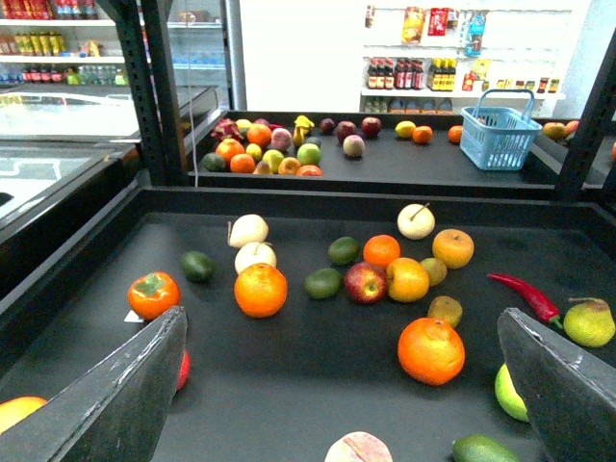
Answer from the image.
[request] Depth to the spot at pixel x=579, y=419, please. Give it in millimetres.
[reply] roughly 74 mm
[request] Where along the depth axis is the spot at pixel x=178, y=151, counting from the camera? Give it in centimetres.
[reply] roughly 106.5 cm
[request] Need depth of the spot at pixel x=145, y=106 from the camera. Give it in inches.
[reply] roughly 37.9 in
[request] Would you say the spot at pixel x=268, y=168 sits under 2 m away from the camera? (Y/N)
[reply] Y
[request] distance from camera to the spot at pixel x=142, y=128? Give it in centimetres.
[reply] roughly 100.1 cm
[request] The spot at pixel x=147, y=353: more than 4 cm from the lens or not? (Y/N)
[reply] Y
